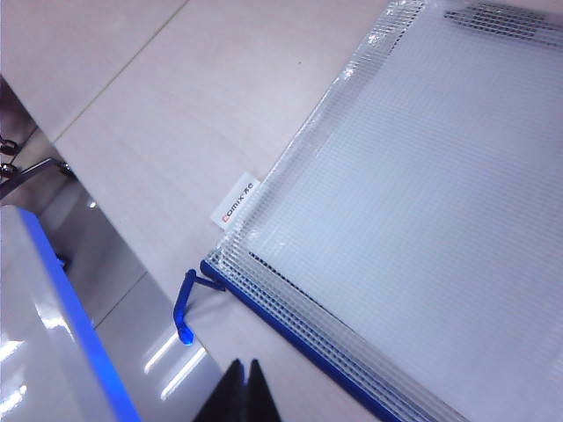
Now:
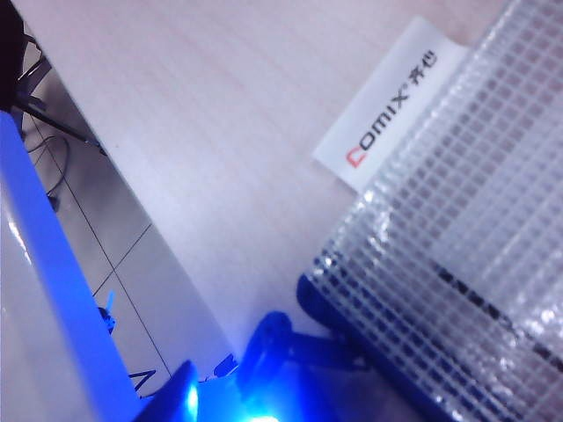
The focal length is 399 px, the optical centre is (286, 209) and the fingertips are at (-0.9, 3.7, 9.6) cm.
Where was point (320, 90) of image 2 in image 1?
[213, 195]
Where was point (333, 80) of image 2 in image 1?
[218, 192]
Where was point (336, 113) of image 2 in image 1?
[219, 203]
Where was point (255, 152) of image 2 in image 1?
[187, 219]
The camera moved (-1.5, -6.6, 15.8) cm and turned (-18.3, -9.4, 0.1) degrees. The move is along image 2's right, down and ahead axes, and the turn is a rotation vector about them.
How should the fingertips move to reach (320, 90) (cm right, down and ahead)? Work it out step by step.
In image 1: (213, 195)
Lens distortion: small
Corrected for the turn = (213, 195) rotated by (18.3, 9.4, -0.1) degrees = (277, 63)
Disparity in x = 277 - 320 = -43 px
Pixels from centre = 277 - 286 = -9 px
Depth = (focal length * move right - pixels from centre * move ahead) / disparity = (399 * (-1.5) - (-9) * 15.8) / (-43) = (-598.5 - (-142.2)) / (-43) = -456.3 / (-43) = 10.6 cm
Right of the camera = (x - centre x) * depth / focal length = (320 - 286) * 10.6 / 399 = 0.9 cm
Down from the camera = (y - centre y) * depth / focal length = (90 - 209) * 10.6 / 399 = -3.2 cm
Offset = (right, down, depth) - fingertips = (0.9, -3.2, 10.6) - (-0.9, 3.7, 9.6) = (1.8, -6.9, 1.0) cm
Between the fingers? no
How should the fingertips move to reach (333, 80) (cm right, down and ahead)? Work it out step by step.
In image 1: (218, 192)
Lens distortion: small
Corrected for the turn = (218, 192) rotated by (18.3, 9.4, -0.1) degrees = (282, 59)
Disparity in x = 282 - 333 = -51 px
Pixels from centre = 282 - 286 = -4 px
Depth = (focal length * move right - pixels from centre * move ahead) / disparity = (399 * (-1.5) - (-4) * 15.8) / (-51) = (-598.5 - (-63.2)) / (-51) = -535.3 / (-51) = 10.5 cm
Right of the camera = (x - centre x) * depth / focal length = (333 - 286) * 10.5 / 399 = 1.2 cm
Down from the camera = (y - centre y) * depth / focal length = (80 - 209) * 10.5 / 399 = -3.4 cm
Offset = (right, down, depth) - fingertips = (1.2, -3.4, 10.5) - (-0.9, 3.7, 9.6) = (2.1, -7.1, 0.9) cm
Between the fingers? no
